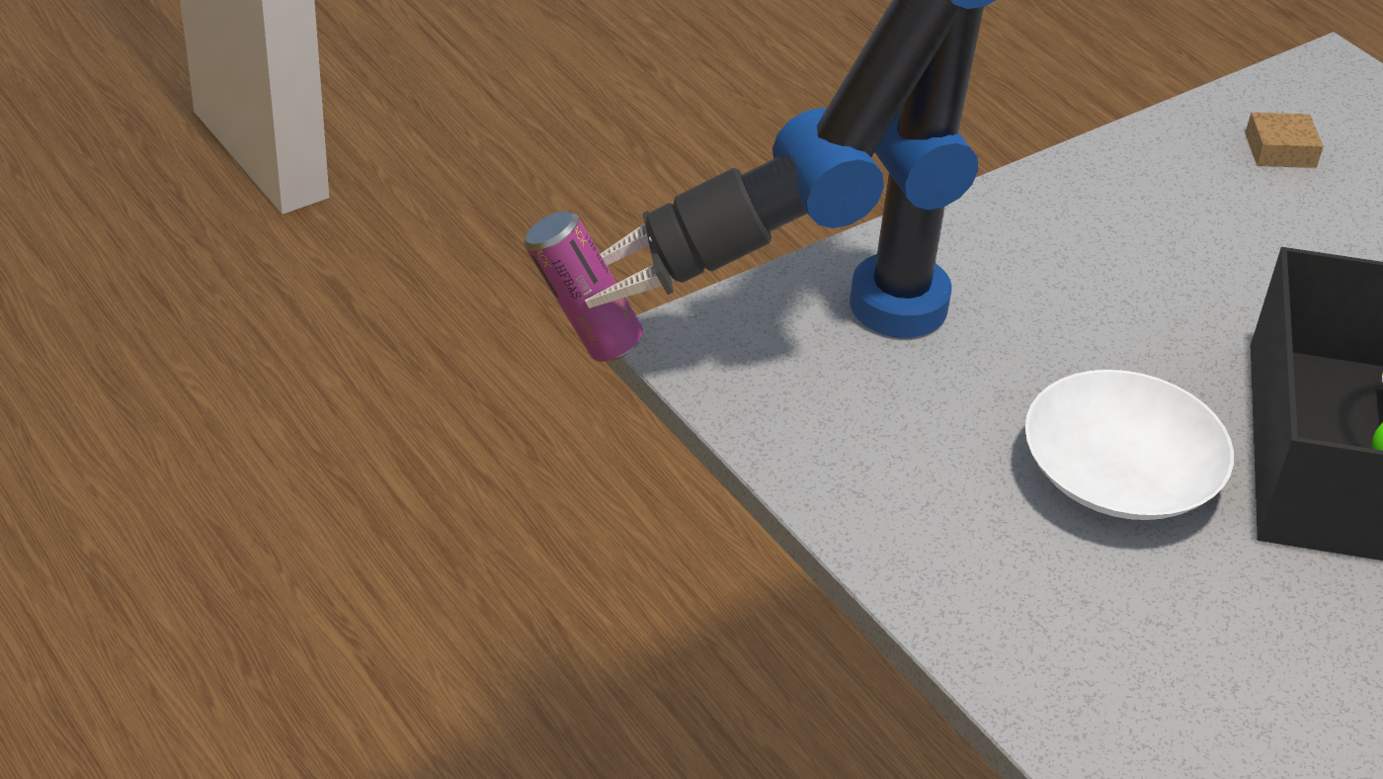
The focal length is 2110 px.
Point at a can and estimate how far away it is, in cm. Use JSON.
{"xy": [580, 281], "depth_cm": 182.3}
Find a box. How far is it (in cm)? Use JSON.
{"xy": [1283, 139], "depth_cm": 221.0}
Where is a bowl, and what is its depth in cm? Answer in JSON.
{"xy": [1128, 444], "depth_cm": 189.2}
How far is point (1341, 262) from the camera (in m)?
1.921
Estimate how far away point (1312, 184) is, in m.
2.204
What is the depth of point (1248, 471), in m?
1.881
